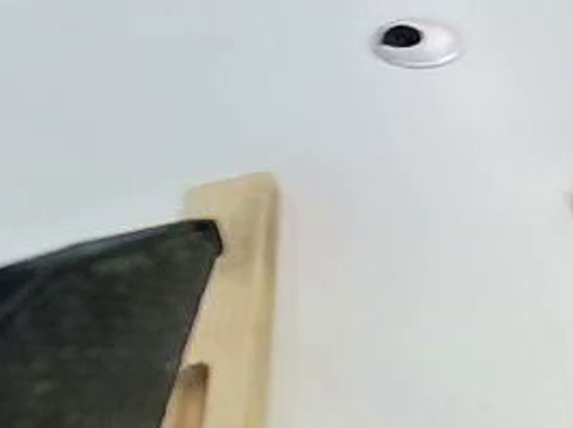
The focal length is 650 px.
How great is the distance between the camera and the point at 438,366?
0.25m

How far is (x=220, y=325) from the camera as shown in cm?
26.9

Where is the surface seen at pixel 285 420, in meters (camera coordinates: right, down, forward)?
(0.000, 0.076, 0.249)

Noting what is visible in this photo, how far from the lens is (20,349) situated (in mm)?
69

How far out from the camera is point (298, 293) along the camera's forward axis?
0.29 m

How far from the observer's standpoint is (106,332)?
80 mm

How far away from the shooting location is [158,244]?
0.09m

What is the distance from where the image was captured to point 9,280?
0.07 meters

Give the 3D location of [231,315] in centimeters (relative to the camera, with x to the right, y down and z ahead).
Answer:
(-2.0, 4.0, 27.1)

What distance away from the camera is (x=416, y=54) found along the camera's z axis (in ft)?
1.36

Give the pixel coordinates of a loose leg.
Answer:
[238,304]
